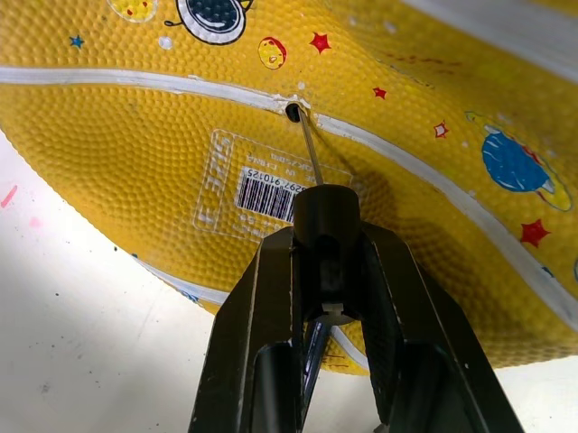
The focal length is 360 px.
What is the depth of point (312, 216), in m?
0.084
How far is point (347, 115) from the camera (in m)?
0.098
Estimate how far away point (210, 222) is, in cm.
10.7
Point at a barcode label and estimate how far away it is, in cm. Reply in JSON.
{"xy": [265, 194], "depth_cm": 10.9}
